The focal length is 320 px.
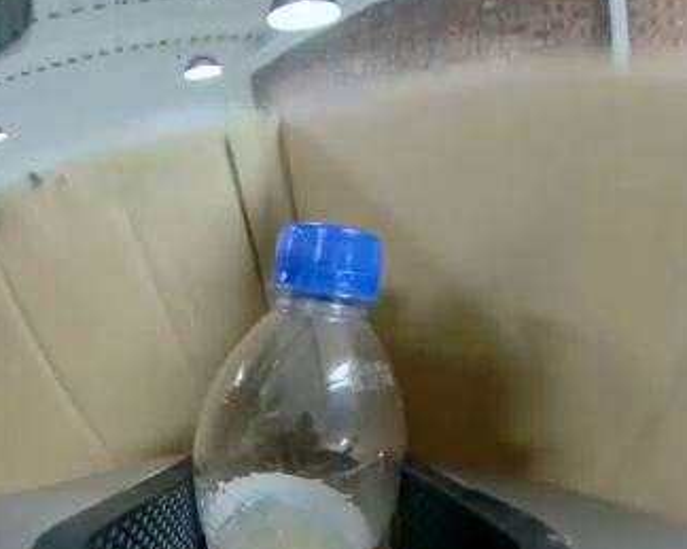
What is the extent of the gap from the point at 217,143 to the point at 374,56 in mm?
3720

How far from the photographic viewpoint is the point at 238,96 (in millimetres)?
5157

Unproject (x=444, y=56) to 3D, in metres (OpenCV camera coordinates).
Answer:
(0.924, -1.917, 2.545)

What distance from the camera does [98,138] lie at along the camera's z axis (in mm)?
4054

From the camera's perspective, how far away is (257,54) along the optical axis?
14.932ft

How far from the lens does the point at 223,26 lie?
400.9cm

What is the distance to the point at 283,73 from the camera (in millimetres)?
4411

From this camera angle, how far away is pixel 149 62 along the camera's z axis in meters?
4.077

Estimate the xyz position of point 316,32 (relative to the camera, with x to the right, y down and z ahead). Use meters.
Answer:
(-0.249, -3.081, 3.584)

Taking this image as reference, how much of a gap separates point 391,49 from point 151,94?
386.7 centimetres

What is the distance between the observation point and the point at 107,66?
3715 millimetres

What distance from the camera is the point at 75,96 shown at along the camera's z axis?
3598 millimetres

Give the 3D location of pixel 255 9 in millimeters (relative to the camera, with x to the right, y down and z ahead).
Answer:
(-1010, -3451, 3413)

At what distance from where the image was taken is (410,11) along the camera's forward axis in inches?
101.92
